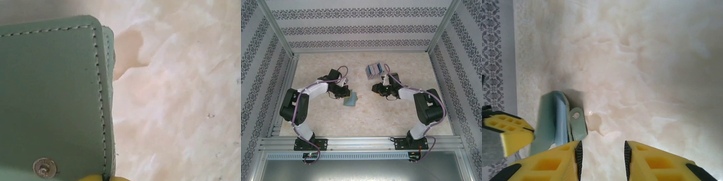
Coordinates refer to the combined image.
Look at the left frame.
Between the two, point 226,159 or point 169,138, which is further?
point 226,159

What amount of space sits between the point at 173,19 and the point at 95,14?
64 mm

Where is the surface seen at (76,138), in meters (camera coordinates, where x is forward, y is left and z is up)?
(0.092, 0.015, -0.017)

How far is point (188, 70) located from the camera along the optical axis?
0.211 metres

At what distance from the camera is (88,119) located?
9.0 cm

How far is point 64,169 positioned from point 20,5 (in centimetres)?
7.3

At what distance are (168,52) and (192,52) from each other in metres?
0.029

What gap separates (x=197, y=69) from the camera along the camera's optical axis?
0.219 m

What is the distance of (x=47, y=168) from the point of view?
0.321ft

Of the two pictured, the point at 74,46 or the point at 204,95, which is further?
the point at 204,95

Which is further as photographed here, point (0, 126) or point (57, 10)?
point (57, 10)

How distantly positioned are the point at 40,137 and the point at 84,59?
0.033m

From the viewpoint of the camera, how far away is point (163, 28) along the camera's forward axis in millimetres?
181

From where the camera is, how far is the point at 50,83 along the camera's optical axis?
0.087 meters

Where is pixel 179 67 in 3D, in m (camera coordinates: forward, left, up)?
(0.203, -0.044, 0.017)

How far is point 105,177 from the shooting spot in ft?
0.315

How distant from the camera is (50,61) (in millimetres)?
85
